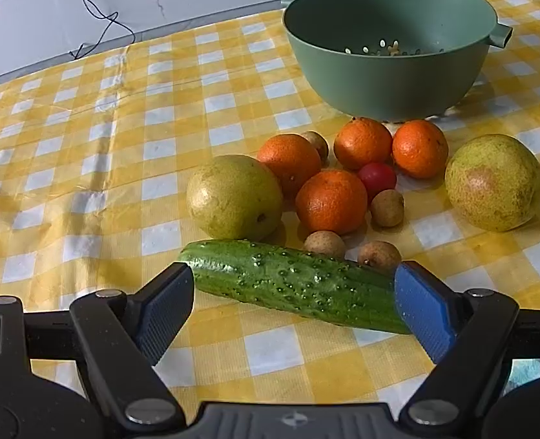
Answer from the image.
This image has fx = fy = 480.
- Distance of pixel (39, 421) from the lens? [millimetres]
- ~59 millimetres
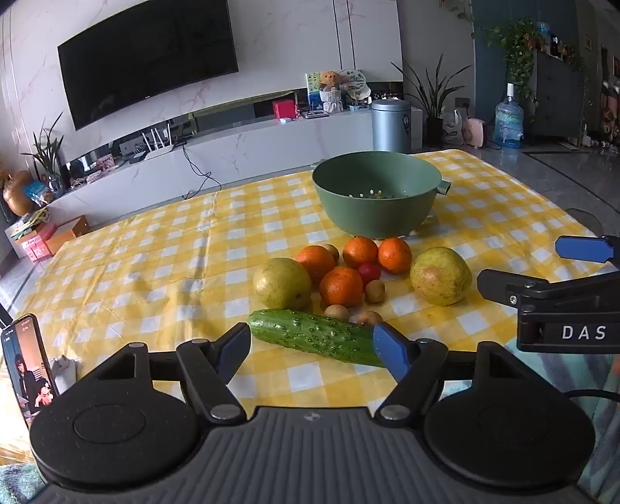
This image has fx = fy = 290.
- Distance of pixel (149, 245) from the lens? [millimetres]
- ~488 millimetres
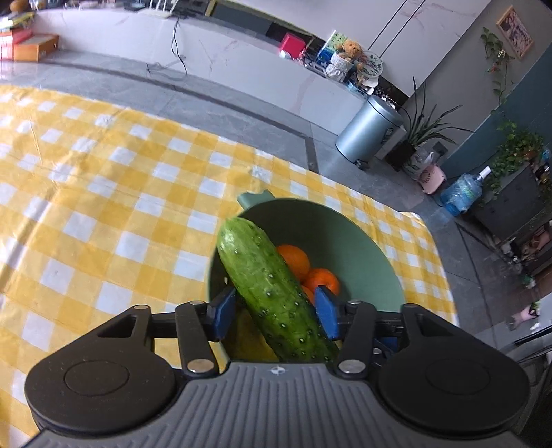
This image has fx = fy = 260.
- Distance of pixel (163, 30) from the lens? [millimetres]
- ~1008 millimetres
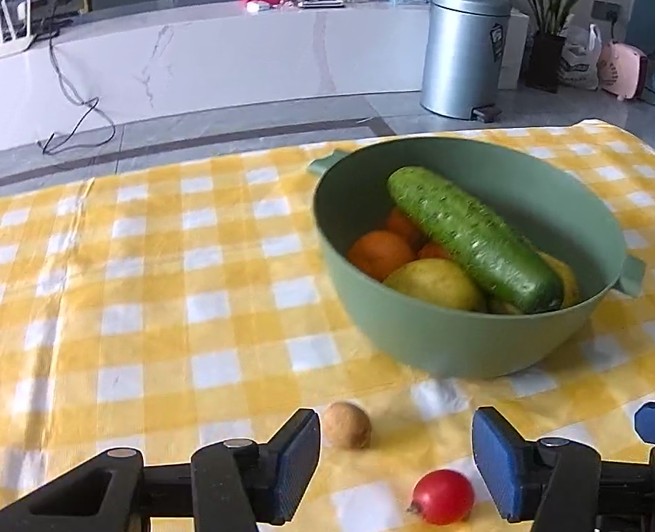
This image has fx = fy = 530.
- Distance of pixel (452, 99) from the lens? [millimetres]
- ~1603 millimetres
